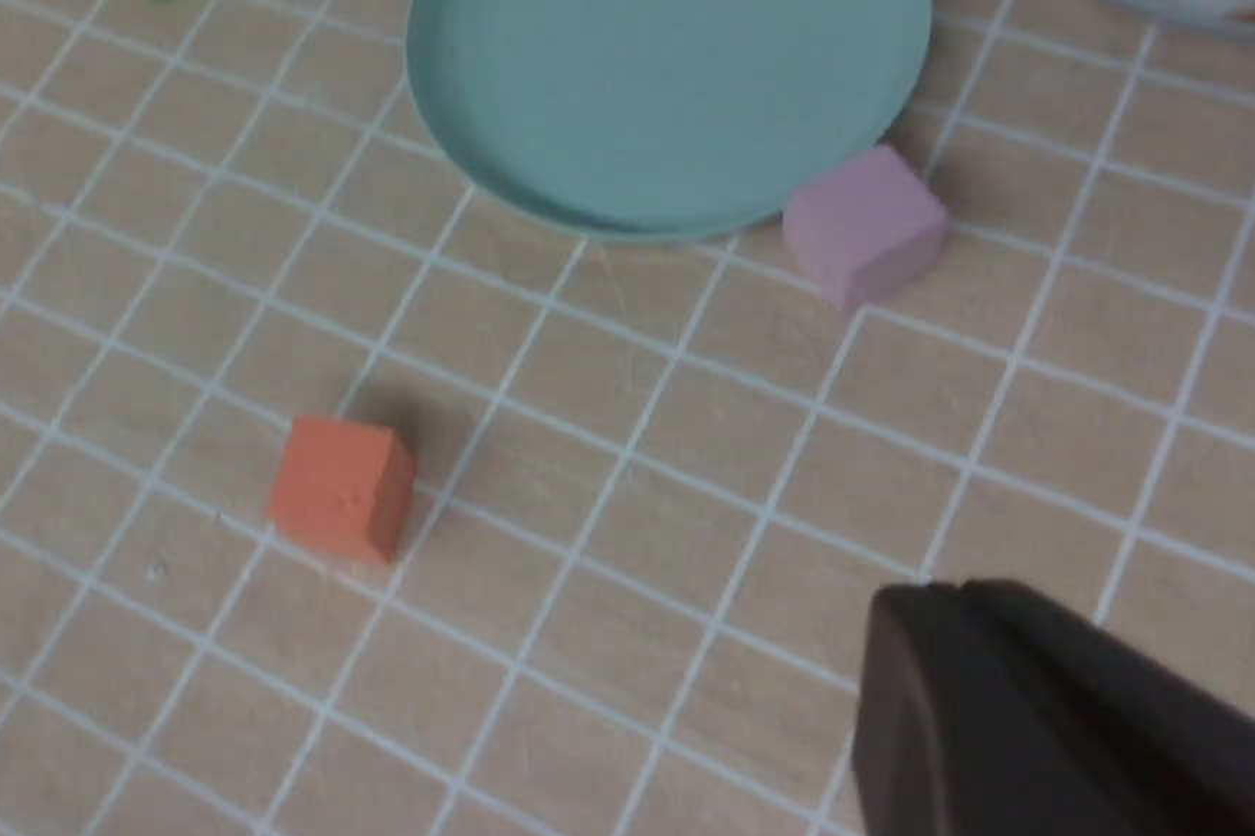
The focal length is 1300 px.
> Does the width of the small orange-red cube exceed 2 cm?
yes
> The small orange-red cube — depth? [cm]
40.6 cm
